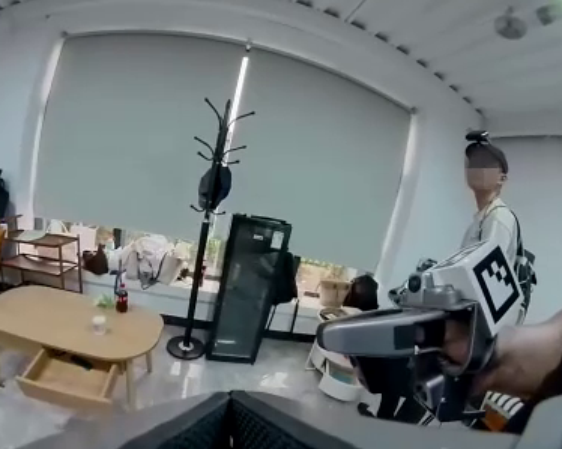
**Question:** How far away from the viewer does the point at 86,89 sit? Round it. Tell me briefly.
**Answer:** The camera is 5 ft from the point at 86,89.

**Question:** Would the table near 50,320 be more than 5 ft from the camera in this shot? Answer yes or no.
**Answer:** No

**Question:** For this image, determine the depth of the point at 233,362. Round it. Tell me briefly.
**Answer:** Maybe 5 ft.

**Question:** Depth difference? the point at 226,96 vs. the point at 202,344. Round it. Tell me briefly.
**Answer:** 1 ft farther.

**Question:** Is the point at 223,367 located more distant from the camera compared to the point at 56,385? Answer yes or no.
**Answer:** Yes

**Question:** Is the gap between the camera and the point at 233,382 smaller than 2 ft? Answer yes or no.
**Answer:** No

